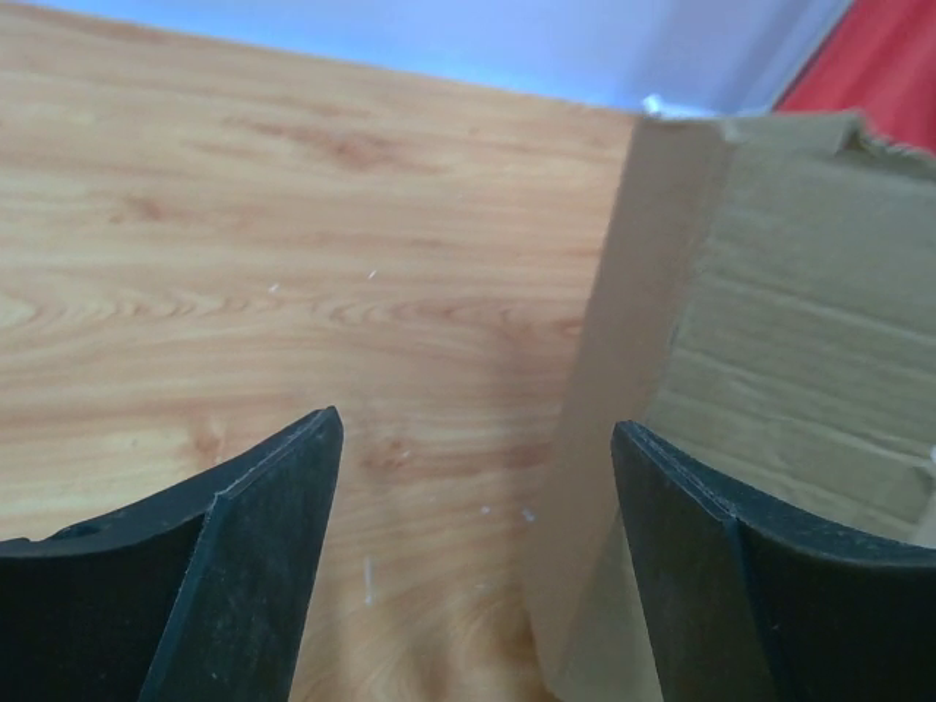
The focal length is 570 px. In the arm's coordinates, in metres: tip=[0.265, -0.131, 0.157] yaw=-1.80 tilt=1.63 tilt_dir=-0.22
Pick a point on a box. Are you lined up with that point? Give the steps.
Box: pixel (762, 313)
Spot straight below the gripper: (374, 613)
Error right in the image ≈ 0.068 m
Error up in the image ≈ 0.026 m
Image right, in the arm's axes = (cos(yaw), sin(yaw)) = (cos(-1.80), sin(-1.80)) = (-0.227, -0.974)
Image up, in the arm's axes = (-sin(yaw), cos(yaw)) = (0.974, -0.227)
Move = error right × image right + error up × image up = 0.068 × (-0.227, -0.974) + 0.026 × (0.974, -0.227) = (0.010, -0.072) m
Goal = tip + move = (0.265, -0.131) + (0.010, -0.072) = (0.275, -0.203) m
Length of the move = √(0.010² + (-0.072)²) = 0.073 m
Lined up (within 0.02 m)? 0.073 ≥ 0.02, so no
